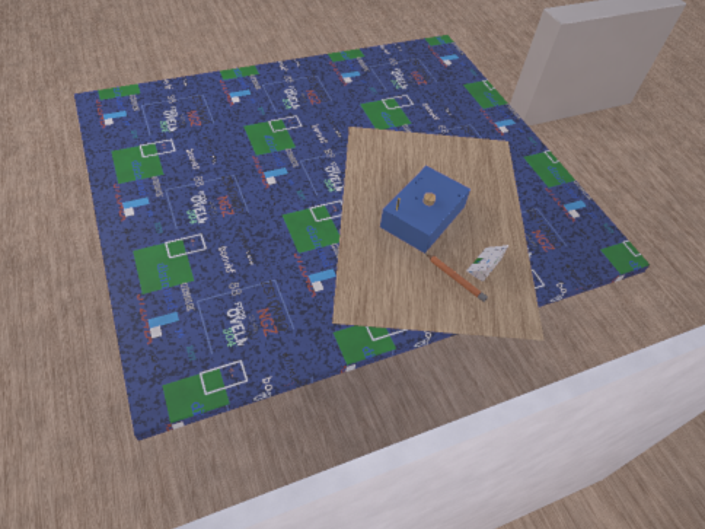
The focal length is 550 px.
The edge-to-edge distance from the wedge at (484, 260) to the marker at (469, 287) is 2.4 centimeters.
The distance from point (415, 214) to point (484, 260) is 15.9 centimeters.
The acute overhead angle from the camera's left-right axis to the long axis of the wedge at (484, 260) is 52 degrees.
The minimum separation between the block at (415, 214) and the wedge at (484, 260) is 8.6 centimeters.
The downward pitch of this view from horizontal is 52 degrees.
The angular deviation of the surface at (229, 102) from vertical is 90 degrees.
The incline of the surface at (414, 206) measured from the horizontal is 0 degrees.
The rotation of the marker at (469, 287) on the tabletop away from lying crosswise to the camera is 45 degrees.
